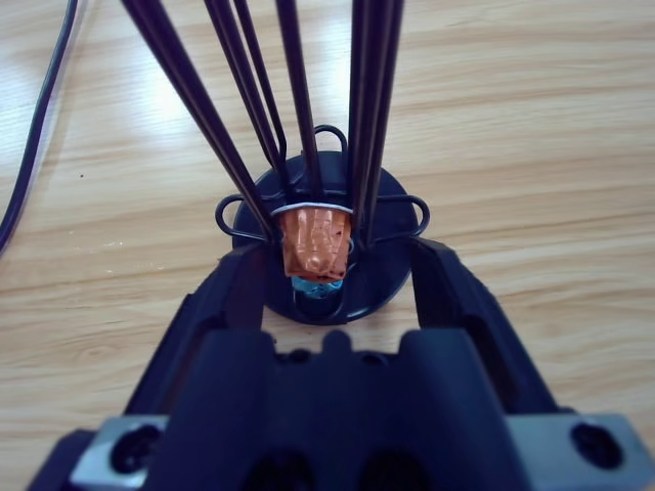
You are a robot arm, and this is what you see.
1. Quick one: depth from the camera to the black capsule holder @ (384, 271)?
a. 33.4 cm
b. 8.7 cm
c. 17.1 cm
c
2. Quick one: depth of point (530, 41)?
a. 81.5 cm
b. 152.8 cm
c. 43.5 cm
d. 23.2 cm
d
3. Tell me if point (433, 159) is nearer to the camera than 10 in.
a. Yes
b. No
a
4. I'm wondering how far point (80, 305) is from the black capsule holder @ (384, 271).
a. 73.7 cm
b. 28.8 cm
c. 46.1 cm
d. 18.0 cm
d
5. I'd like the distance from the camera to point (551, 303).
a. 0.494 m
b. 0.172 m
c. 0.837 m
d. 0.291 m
b
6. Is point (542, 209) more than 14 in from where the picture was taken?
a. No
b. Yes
a
